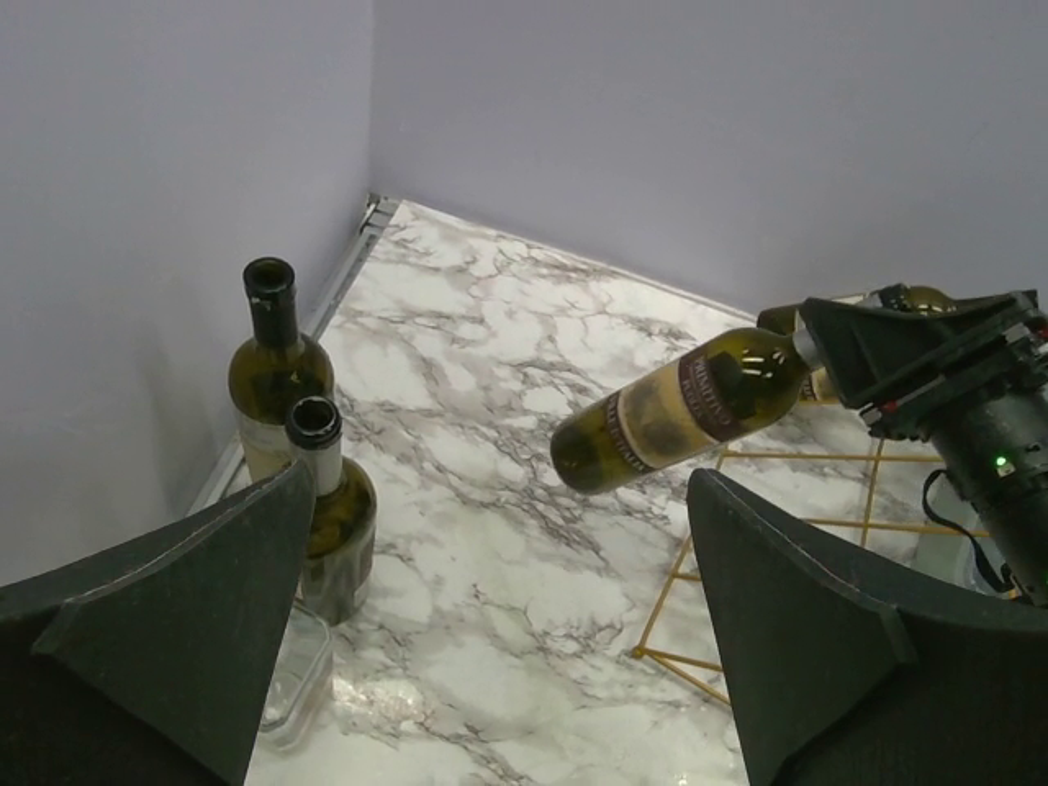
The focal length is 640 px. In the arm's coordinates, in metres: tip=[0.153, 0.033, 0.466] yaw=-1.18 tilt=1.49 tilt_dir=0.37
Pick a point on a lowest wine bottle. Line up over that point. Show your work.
Lowest wine bottle: pixel (339, 552)
Spot straight below the gripper: (390, 745)
Error right in the picture ≈ -0.053 m
Error up in the picture ≈ 0.090 m
Picture right, in the arm's axes = (cos(yaw), sin(yaw)) = (cos(-1.18), sin(-1.18)) = (0.381, -0.925)
Picture up, in the arm's axes = (-sin(yaw), cos(yaw)) = (0.925, 0.381)
Move = error right · picture right + error up · picture up = -0.053 · (0.381, -0.925) + 0.090 · (0.925, 0.381) = (0.063, 0.083) m
Target = tip + move = (0.153, 0.033) + (0.063, 0.083) = (0.216, 0.116) m
Distance to move = √(0.063² + 0.083²) = 0.104 m
Lined up already (within 0.02 m)? 0.104 ≥ 0.02, so no
